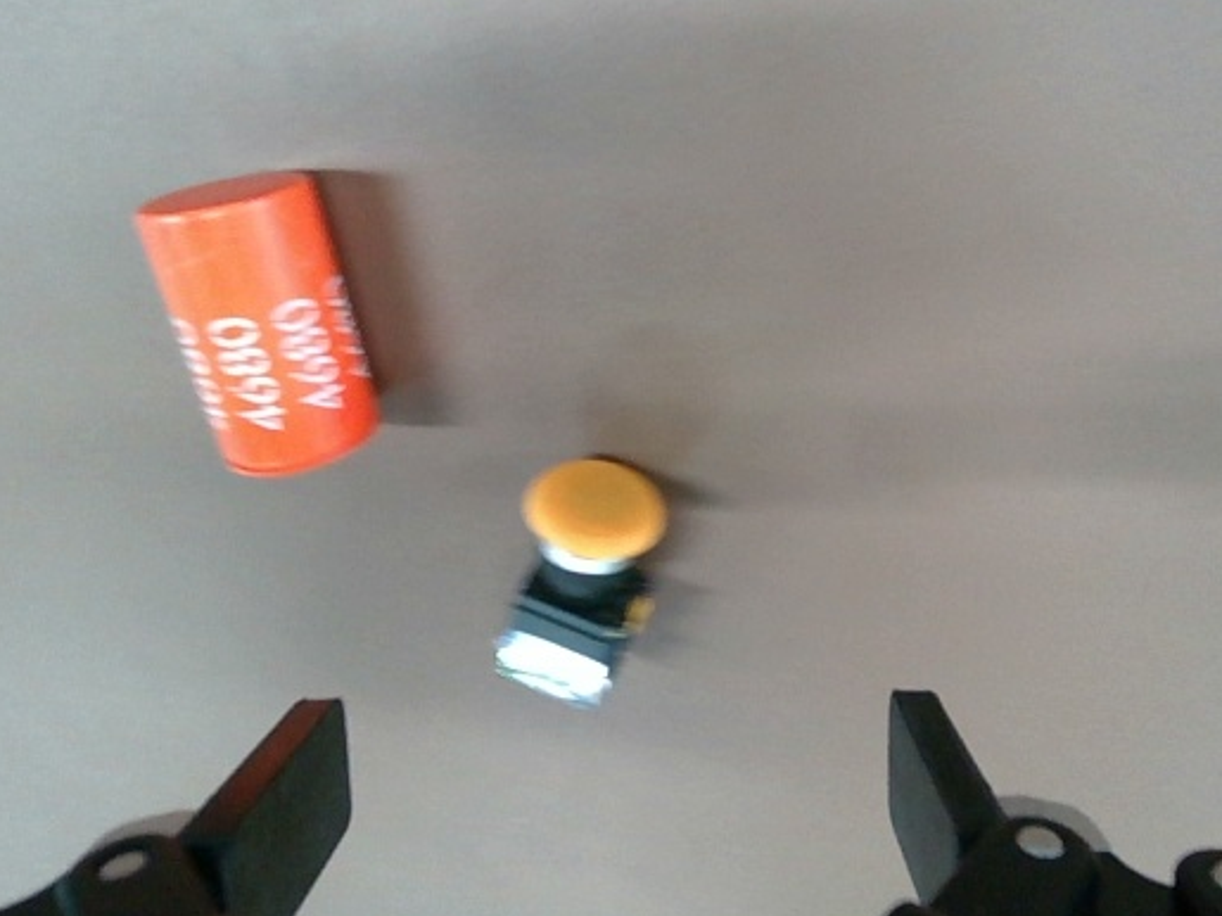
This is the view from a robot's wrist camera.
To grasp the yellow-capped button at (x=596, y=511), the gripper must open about 4.1 cm.
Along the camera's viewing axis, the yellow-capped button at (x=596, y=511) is 26.4 cm out.
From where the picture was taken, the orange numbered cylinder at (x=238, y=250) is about 24.4 cm away.
